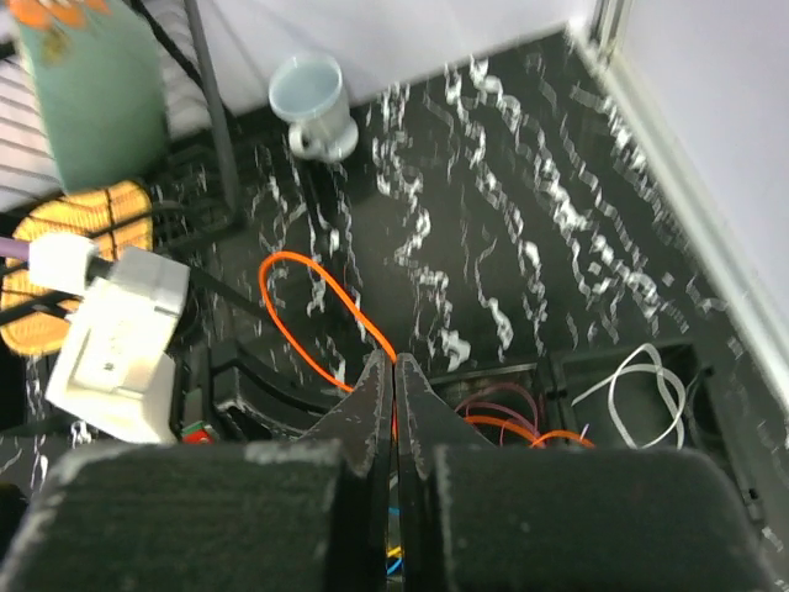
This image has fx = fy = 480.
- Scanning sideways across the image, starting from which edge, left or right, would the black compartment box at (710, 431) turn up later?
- Left.
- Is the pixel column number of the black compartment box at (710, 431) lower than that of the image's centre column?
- No.
